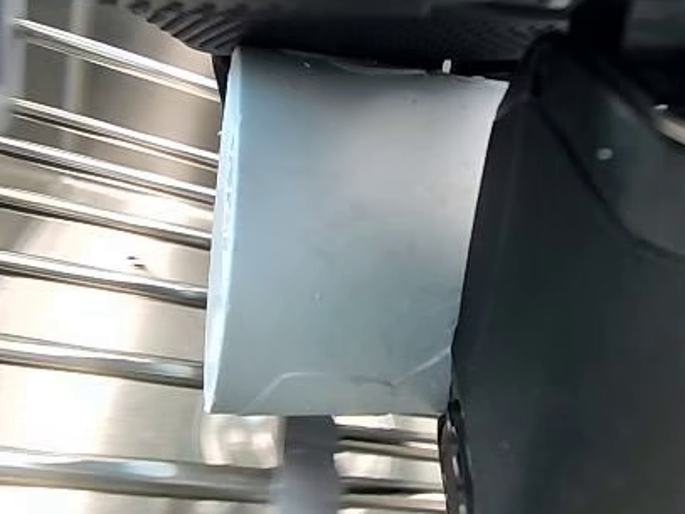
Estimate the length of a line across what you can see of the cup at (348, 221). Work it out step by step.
Real size ≈ 5.5 cm
Endpoints: (323, 413), (369, 67)
Size in pixels = √((369 − 323)² + (413 − 67)²) = 349 px
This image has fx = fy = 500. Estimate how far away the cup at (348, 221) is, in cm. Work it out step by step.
Depth = focal length × real size ÷ size in pixels = 500 × 5.5 ÷ 349 = 7.9 cm
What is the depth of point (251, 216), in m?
0.075
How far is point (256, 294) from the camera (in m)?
0.076
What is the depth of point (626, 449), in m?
0.053
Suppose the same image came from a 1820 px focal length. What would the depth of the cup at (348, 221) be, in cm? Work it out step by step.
Depth = focal length × real size ÷ size in pixels = 1820 × 5.5 ÷ 349 = 28.7 cm
